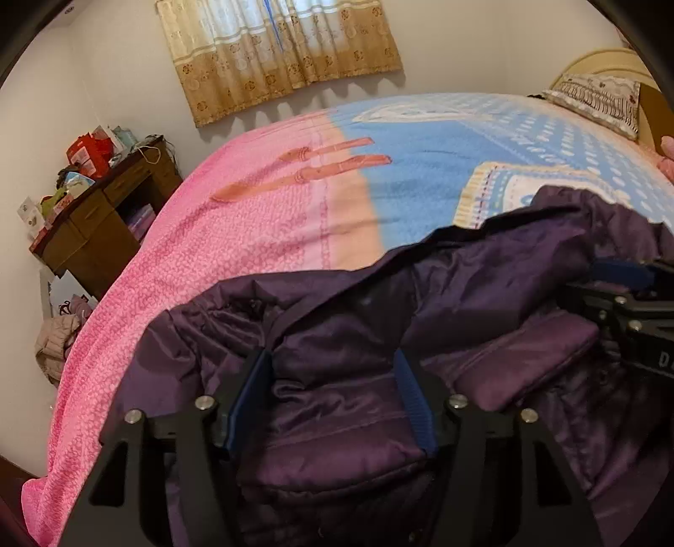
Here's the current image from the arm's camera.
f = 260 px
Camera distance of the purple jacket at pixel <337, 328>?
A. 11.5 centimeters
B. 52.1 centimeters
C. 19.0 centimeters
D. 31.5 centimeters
A
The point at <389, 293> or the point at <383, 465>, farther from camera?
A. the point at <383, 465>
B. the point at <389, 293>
B
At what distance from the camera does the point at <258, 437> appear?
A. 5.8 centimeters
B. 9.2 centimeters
B
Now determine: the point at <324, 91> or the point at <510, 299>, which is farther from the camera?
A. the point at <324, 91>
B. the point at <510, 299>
A
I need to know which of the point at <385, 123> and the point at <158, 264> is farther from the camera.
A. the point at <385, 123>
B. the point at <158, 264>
A
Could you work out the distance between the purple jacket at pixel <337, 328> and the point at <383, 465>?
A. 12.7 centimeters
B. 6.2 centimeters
B
